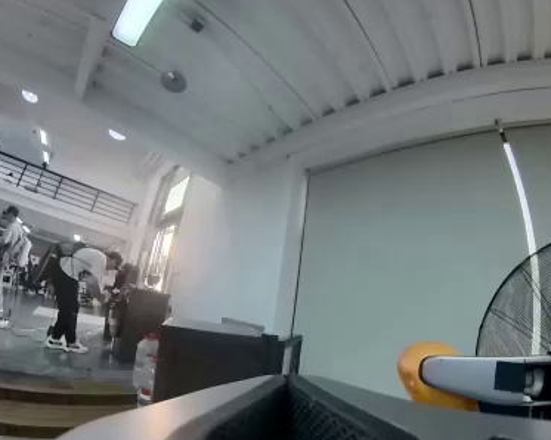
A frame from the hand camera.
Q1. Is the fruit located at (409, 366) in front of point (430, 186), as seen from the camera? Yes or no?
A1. yes

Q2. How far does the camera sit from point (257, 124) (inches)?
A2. 95 inches

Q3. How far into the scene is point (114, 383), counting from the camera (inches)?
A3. 63 inches

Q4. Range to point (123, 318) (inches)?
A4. 85 inches

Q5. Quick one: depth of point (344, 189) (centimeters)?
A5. 210 centimeters

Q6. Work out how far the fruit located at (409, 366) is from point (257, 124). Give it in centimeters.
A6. 258 centimeters

